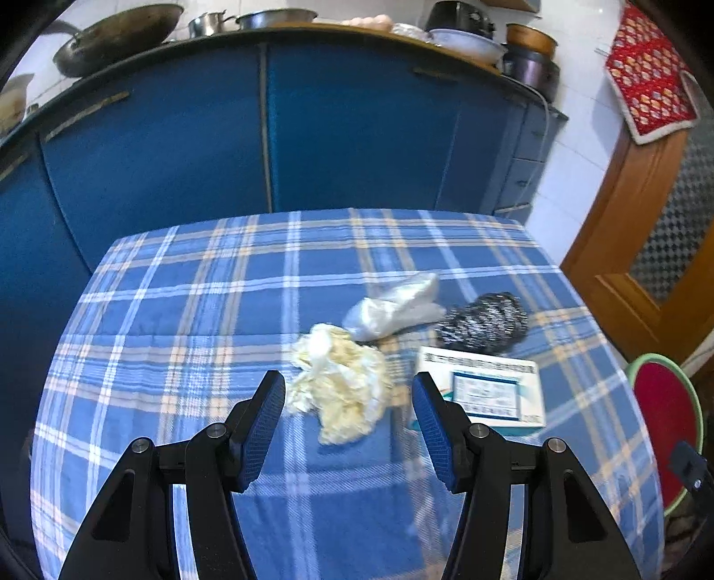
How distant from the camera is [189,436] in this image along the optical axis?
13.3cm

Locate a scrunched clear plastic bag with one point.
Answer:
(393, 308)

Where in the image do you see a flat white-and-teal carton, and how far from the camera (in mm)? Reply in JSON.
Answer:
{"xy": [487, 391], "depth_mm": 145}

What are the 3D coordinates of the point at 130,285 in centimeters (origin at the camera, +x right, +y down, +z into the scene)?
(-22.2, -2.0, 21.2)

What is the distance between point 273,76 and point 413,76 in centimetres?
28.7

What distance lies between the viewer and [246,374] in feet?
0.544

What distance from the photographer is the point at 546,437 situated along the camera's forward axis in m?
0.139

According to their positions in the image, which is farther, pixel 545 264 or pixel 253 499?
pixel 545 264

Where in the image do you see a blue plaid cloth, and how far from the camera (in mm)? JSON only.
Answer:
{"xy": [188, 312], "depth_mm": 195}

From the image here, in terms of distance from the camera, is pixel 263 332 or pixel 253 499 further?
pixel 263 332

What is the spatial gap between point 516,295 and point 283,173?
42.0cm

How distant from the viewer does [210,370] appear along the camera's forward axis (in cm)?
16.5

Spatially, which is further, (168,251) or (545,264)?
(545,264)

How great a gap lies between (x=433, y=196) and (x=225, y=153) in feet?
1.832

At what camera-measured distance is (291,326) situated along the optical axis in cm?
19.4

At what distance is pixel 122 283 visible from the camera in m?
0.212

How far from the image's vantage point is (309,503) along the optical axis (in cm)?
11.7

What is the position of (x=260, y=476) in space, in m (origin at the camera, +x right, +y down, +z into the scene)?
(-0.050, 0.094, 0.125)

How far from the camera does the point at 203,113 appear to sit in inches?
11.51

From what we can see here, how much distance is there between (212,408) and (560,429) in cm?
24.0
